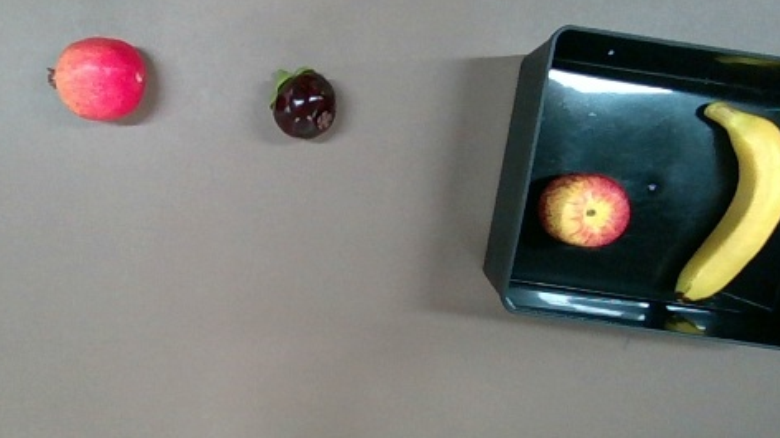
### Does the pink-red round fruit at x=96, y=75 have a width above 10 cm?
Nope

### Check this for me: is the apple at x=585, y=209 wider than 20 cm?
Nope

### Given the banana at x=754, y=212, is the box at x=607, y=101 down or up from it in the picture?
up

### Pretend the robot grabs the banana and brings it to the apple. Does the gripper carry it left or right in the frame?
left

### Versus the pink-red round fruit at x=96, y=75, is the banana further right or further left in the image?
right

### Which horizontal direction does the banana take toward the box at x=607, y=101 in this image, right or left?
left

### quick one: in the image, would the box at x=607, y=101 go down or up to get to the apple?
down

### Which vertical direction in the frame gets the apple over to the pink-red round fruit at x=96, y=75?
up

